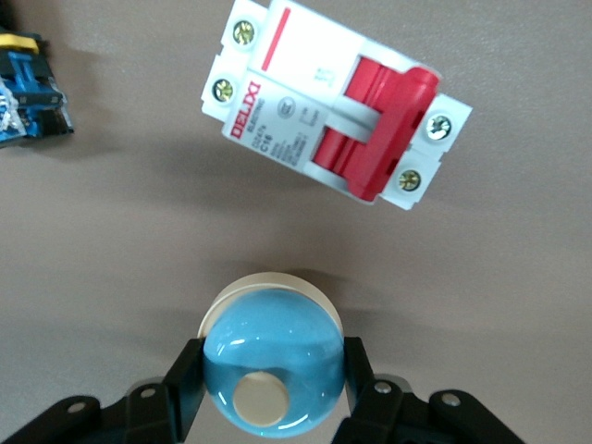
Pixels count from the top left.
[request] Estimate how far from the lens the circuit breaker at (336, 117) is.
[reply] 8.6 cm
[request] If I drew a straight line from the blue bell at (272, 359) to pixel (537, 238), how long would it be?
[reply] 12.2 cm
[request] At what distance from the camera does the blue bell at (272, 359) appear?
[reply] 12.5 cm
